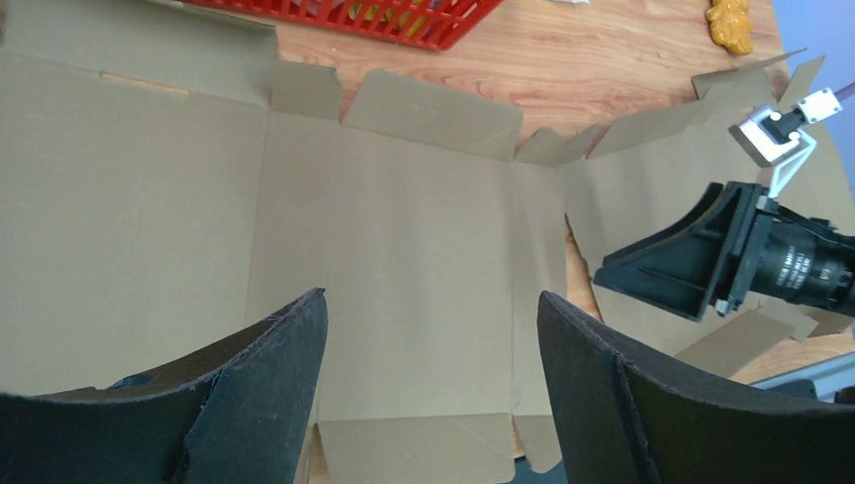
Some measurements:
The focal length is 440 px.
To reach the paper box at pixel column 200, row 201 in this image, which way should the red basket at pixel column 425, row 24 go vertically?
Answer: down
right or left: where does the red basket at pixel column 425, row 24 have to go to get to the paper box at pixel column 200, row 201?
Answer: left
